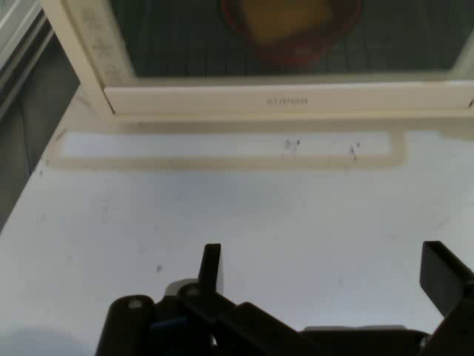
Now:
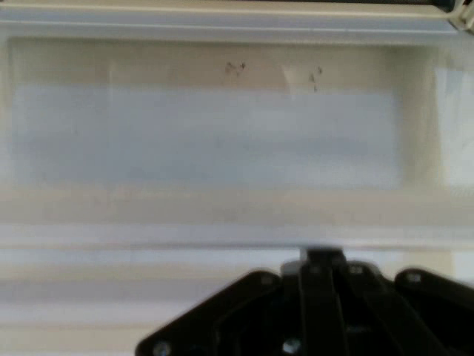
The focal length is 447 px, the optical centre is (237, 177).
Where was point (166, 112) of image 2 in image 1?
[242, 177]
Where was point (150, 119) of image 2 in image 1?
[231, 183]
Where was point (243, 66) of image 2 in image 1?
[298, 142]
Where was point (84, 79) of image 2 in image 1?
[181, 155]
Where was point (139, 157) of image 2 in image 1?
[224, 212]
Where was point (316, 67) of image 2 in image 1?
[355, 140]
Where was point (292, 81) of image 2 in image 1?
[337, 152]
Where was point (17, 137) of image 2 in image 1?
[136, 198]
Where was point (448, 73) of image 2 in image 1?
[461, 142]
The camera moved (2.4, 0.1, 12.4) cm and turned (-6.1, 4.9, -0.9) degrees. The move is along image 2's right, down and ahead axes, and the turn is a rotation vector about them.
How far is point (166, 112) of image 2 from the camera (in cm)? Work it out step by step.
Match in image 1: (242, 177)
Lens distortion: small
Without the rotation = (242, 177) rotated by (6.1, -4.9, 0.9) degrees = (204, 129)
Disparity in x = 204 - 166 = 38 px
Pixels from centre = 204 - 237 = -33 px
Depth = (focal length * move right - pixels from centre * move ahead) / disparity = (447 * 2.4 - (-33) * 12.4) / 38 = (1072.8 - (-409.2)) / 38 = 1482 / 38 = 39.0 cm
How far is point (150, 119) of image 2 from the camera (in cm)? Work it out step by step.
Match in image 1: (231, 183)
Lens distortion: small
Without the rotation = (231, 183) rotated by (6.1, -4.9, 0.9) degrees = (193, 135)
Disparity in x = 193 - 150 = 43 px
Pixels from centre = 193 - 237 = -44 px
Depth = (focal length * move right - pixels from centre * move ahead) / disparity = (447 * 2.4 - (-44) * 12.4) / 43 = (1072.8 - (-545.6)) / 43 = 1618.4 / 43 = 37.6 cm
